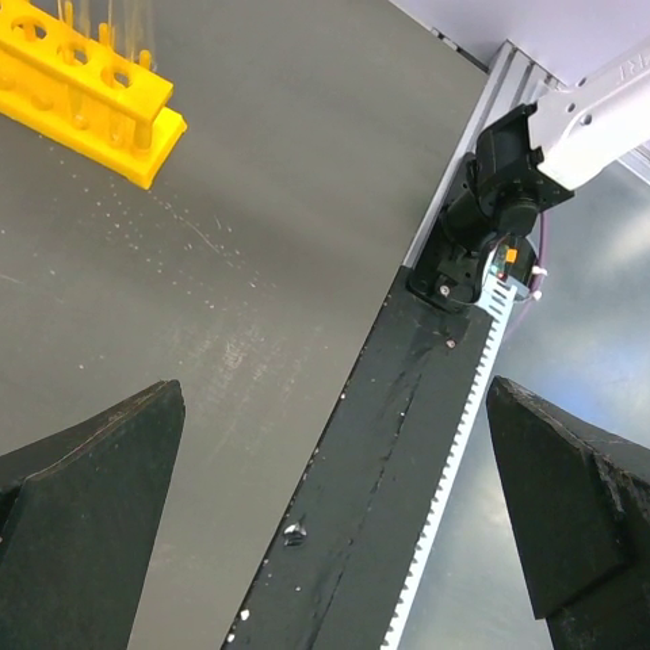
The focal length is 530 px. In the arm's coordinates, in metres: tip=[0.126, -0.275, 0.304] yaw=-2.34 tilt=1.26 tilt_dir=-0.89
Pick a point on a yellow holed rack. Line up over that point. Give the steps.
Yellow holed rack: at (4, 53)
Spot straight below the gripper: (204, 477)
Gap right in the image ~ -0.181 m
Gap up in the image ~ 0.287 m
Image right, in the arm's axes = (cos(yaw), sin(yaw)) = (cos(-2.34), sin(-2.34)) = (-0.696, -0.718)
Image up, in the arm's axes = (-sin(yaw), cos(yaw)) = (0.718, -0.696)
Move = gap right * image right + gap up * image up = -0.181 * (-0.696, -0.718) + 0.287 * (0.718, -0.696) = (0.332, -0.070) m
Target = tip + move = (0.126, -0.275) + (0.332, -0.070) = (0.458, -0.345) m
Length of the move = sqrt(0.332**2 + (-0.070)**2) = 0.339 m
Lined up already (within 0.02 m)? 0.339 >= 0.02, so no
